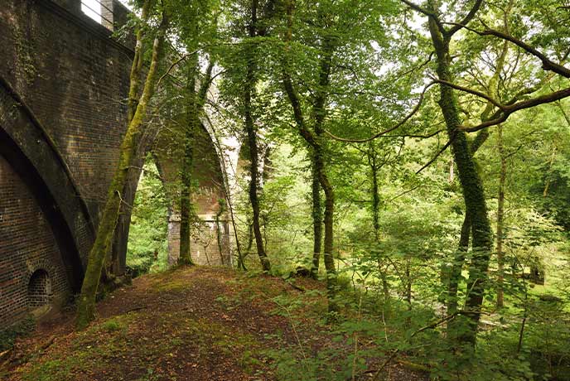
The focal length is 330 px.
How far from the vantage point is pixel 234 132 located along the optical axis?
8.61 meters

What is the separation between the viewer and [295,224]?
41.7 ft

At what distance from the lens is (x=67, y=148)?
23.1 feet

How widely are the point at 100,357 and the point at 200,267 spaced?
18.4ft

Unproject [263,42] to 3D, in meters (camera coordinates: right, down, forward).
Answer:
(-0.36, -2.43, 5.50)

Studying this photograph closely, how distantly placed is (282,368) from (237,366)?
2106 mm

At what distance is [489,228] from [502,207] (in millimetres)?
6056

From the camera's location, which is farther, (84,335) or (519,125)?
(519,125)

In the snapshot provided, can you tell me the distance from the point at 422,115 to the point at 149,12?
607 centimetres

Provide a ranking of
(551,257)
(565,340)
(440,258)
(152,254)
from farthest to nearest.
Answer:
(152,254)
(551,257)
(565,340)
(440,258)

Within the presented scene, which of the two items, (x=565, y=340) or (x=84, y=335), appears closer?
(x=565, y=340)

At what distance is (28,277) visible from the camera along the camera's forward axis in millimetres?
6441

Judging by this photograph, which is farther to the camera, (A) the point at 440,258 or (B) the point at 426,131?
(B) the point at 426,131

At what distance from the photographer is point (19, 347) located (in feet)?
18.5

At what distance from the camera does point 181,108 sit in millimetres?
8648

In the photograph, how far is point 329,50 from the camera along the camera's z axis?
25.7ft

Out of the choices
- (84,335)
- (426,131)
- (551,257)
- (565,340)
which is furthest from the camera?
(551,257)

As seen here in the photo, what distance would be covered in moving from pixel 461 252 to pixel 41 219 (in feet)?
24.8

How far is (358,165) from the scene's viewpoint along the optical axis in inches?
334

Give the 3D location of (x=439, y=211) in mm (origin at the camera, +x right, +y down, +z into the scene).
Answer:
(5383, 736, 11664)

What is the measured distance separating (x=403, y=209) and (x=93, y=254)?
8.66 meters

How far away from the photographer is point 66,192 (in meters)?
7.05

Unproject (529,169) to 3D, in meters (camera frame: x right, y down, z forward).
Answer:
(7.34, -0.63, 10.03)
